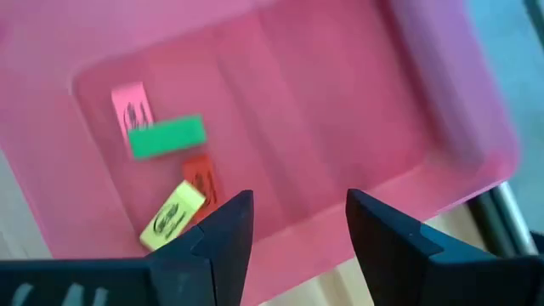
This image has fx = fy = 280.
When adding a border on one side to centre the yellow eraser near [182, 205], which side is left without a border, left or right?
A) right
B) left
A
If only the left half of the picture were kept, would the yellow eraser near [182, 205] be cropped out?
A) no
B) yes
A
